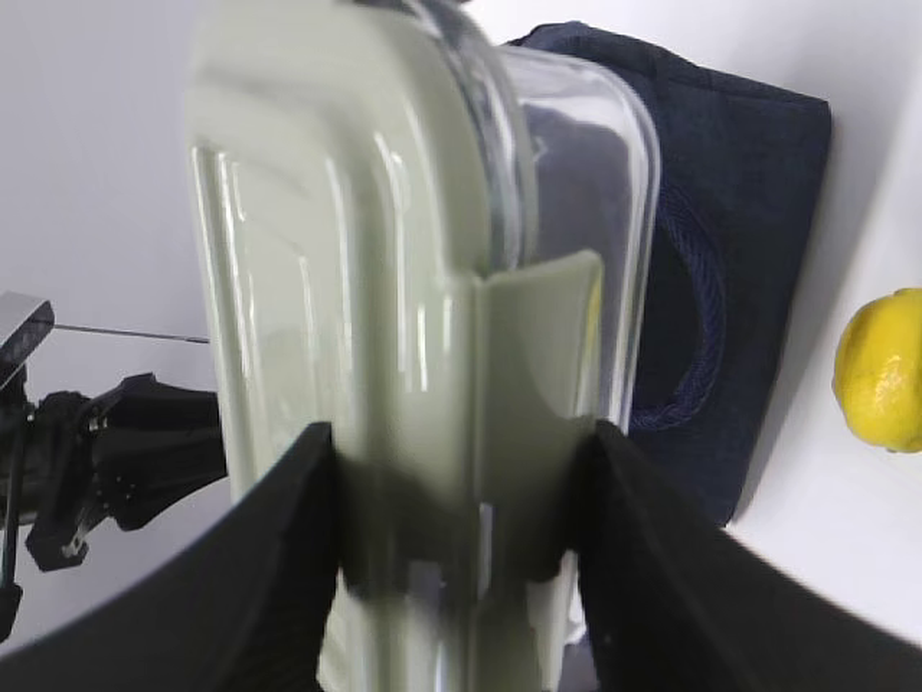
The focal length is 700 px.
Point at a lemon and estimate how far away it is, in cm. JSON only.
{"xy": [882, 369], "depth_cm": 29.0}
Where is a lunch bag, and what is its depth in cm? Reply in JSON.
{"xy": [735, 216], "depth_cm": 34.5}
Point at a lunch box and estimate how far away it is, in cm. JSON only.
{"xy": [391, 289], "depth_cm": 9.2}
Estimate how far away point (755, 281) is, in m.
0.358
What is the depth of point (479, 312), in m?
0.085
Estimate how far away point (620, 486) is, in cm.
9.3
